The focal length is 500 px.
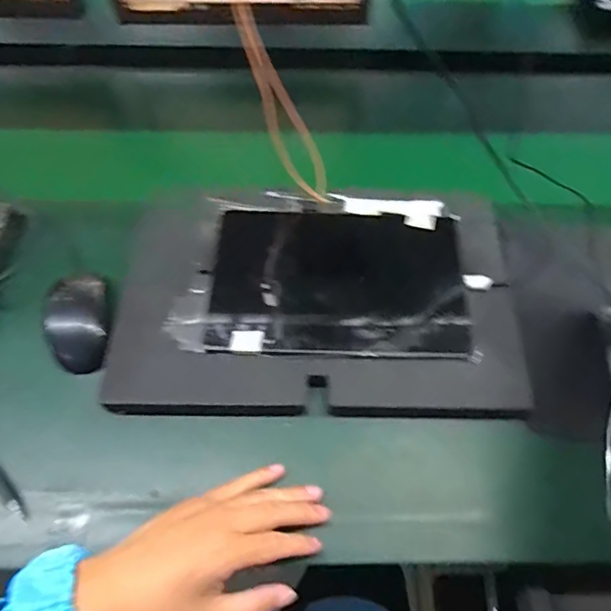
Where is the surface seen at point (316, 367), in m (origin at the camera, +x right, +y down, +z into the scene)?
(0.011, 0.057, 0.455)

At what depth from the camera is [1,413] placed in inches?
17.71

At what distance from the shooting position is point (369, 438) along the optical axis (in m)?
0.46

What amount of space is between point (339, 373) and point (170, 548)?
19.6 centimetres

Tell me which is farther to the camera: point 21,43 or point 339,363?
point 21,43

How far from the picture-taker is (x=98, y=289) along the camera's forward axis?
50.7 centimetres

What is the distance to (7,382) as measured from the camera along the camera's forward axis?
1.518 feet

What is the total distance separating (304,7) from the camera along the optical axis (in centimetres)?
69.8

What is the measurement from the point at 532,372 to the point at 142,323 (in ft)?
1.22

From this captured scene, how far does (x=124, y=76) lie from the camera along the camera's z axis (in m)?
0.81

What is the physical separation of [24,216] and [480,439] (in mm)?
529

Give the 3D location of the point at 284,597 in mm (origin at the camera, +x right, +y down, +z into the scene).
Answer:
(-15, 219, 370)

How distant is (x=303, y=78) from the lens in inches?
31.25

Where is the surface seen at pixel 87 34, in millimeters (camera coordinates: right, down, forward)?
(-335, -419, 789)

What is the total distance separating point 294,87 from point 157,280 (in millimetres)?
460

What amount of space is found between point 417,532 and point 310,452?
0.375 feet

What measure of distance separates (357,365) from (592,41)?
78.0cm

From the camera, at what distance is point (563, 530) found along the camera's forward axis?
0.39m

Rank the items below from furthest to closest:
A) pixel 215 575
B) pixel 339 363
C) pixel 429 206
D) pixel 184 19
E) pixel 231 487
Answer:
pixel 184 19 → pixel 429 206 → pixel 339 363 → pixel 231 487 → pixel 215 575

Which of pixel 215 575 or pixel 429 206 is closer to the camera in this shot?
pixel 215 575

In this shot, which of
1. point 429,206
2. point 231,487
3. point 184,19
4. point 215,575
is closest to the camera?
point 215,575

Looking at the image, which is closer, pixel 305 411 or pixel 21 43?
pixel 305 411

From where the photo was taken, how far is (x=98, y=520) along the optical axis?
420 mm
